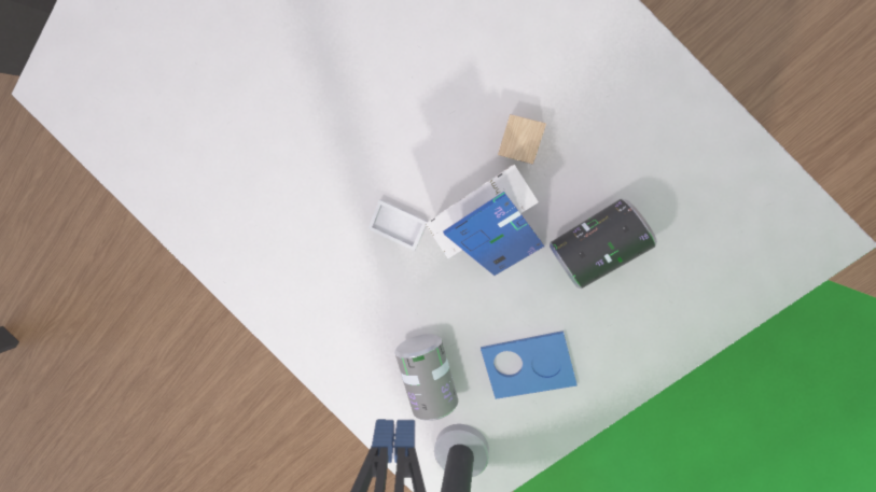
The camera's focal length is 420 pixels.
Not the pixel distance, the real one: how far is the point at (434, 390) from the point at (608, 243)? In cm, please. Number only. 31.0
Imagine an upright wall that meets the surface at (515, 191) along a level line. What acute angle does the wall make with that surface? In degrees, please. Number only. 90
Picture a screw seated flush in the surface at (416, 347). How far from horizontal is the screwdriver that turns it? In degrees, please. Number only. 1
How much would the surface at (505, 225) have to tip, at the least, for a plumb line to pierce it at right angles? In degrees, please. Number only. 53
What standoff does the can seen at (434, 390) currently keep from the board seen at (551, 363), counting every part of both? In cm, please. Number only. 5.3
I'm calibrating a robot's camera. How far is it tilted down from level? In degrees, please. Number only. 75
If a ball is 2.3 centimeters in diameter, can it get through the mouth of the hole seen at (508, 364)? yes
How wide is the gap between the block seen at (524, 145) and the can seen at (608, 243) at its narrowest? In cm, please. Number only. 9.9
